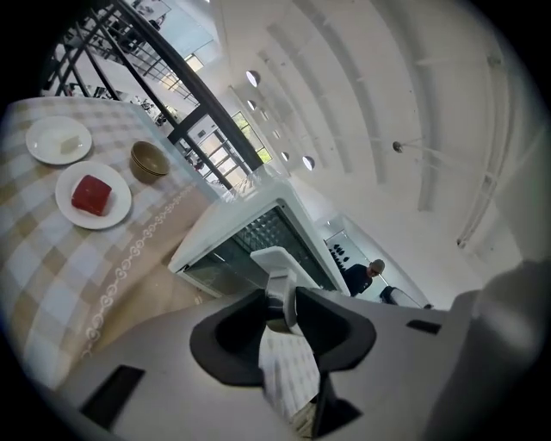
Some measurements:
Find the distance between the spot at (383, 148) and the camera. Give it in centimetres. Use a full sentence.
From the viewpoint of this photo, the spot at (383, 148) is 235.9 cm away.
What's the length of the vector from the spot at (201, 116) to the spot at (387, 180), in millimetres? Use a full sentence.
A string stretched from the spot at (201, 116) to the spot at (387, 180) would measure 4174 mm.
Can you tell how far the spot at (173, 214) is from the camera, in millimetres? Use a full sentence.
The spot at (173, 214) has a depth from the camera of 292 mm.
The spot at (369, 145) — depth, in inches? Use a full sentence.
The z-distance from the camera to the spot at (369, 145) is 107.1 in.
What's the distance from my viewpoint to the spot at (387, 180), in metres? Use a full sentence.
The spot at (387, 180) appears at a camera distance of 2.848 m.
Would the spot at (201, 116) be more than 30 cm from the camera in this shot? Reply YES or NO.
YES
